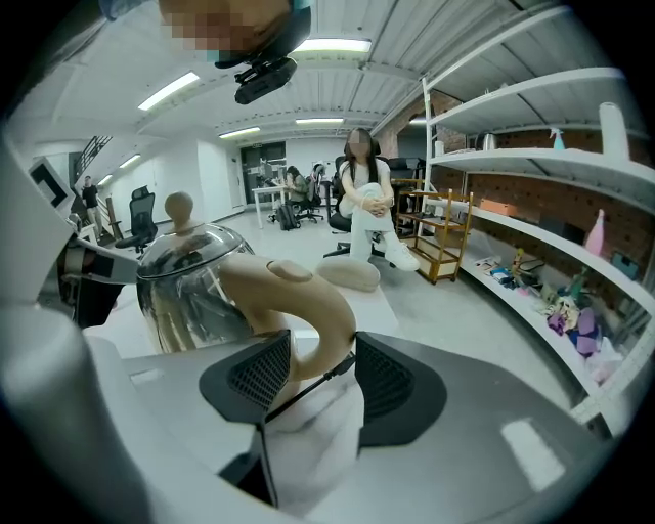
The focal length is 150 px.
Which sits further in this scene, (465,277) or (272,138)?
(272,138)

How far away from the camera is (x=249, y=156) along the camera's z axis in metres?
4.522

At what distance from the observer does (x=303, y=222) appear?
120.32 inches

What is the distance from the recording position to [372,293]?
1.139 ft

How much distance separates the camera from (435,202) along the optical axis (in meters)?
1.343

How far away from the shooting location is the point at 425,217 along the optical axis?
1182 millimetres

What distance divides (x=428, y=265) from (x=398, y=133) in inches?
89.75

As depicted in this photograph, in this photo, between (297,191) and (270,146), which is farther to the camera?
(270,146)

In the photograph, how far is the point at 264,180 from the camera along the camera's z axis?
2.486 meters

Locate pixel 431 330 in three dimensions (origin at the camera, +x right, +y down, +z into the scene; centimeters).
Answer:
(56.4, 38.7, 68.6)

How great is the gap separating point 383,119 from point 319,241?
3802 mm

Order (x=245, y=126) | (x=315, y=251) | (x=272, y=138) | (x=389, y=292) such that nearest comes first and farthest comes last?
(x=389, y=292) → (x=315, y=251) → (x=245, y=126) → (x=272, y=138)

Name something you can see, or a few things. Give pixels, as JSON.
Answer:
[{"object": "small rounded wood-coloured knob", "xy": [181, 208]}]

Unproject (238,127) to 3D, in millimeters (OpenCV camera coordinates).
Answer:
(-2342, -3532, 3152)

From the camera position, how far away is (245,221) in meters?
3.554

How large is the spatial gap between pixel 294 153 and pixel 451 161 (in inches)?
188.92

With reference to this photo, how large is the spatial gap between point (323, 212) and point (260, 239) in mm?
2435

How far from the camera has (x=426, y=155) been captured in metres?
1.580
